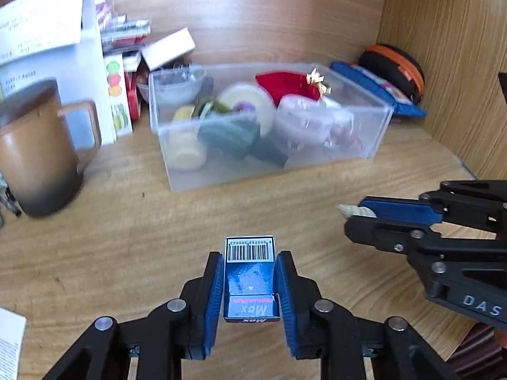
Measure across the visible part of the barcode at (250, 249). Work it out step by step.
Actual size ≈ 2.5 cm
Edge pixels: (227, 250), (273, 249)
Apparent size = √((273 − 227)² + (250 − 249)²) = 46 px
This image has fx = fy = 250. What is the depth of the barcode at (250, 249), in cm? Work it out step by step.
Distance = focal length × actual size ÷ apparent size = 250 × 2.5 ÷ 46 = 13.6 cm
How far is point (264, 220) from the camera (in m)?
0.210
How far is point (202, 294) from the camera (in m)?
0.086
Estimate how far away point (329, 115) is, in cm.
21.9
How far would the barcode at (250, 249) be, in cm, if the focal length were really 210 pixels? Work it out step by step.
Distance = focal length × actual size ÷ apparent size = 210 × 2.5 ÷ 46 = 11.4 cm
